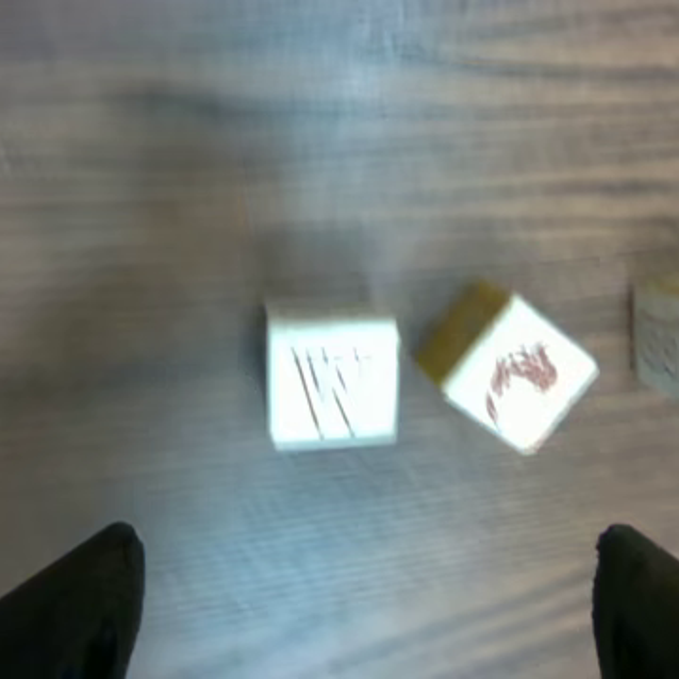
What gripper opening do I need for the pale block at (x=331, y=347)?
It's about 30 mm across.
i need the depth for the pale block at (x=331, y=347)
Around 141 mm.
